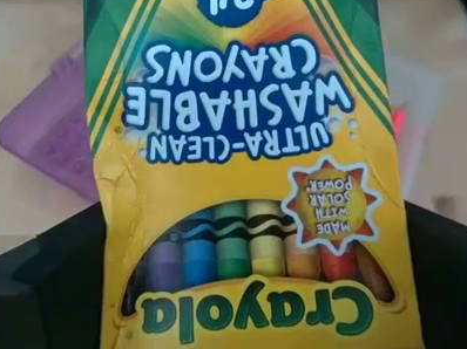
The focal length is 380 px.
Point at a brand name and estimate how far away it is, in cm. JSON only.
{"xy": [214, 313], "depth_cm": 7.8}
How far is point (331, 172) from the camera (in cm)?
8.3
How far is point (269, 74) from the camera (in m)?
0.086
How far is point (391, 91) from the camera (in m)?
0.320
